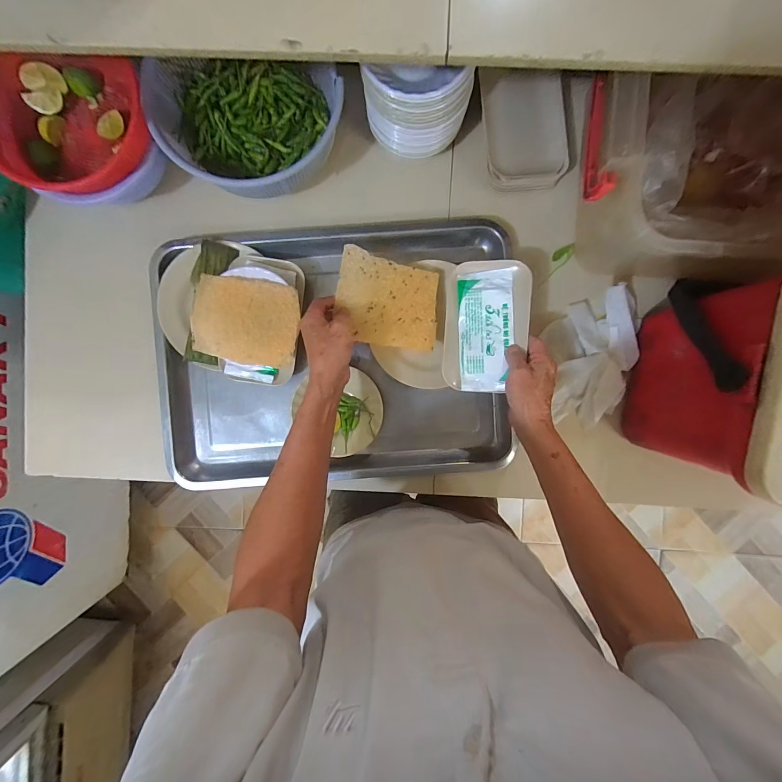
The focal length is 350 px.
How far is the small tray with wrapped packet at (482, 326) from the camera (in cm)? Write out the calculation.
Edges: (489, 261), (485, 393)
Actual span ≈ 16.7 cm
Span in the image = √((489 − 485)² + (393 − 261)²) = 132 px
Distance from the camera = focal length × actual span ÷ span in the image = 350 × 16.7 ÷ 132 = 44.3 cm
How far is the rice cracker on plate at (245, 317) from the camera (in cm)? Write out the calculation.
Edges: (190, 320), (300, 320)
Actual span ≈ 14.0 cm
Span in the image = 300 − 190 = 110 px
Distance from the camera = focal length × actual span ÷ span in the image = 350 × 14.0 ÷ 110 = 44.5 cm
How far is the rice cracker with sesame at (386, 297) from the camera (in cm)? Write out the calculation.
Edges: (345, 245), (431, 349)
Actual span ≈ 17.3 cm
Span in the image = √((431 − 345)² + (349 − 245)²) = 135 px
Distance from the camera = focal length × actual span ÷ span in the image = 350 × 17.3 ÷ 135 = 44.9 cm
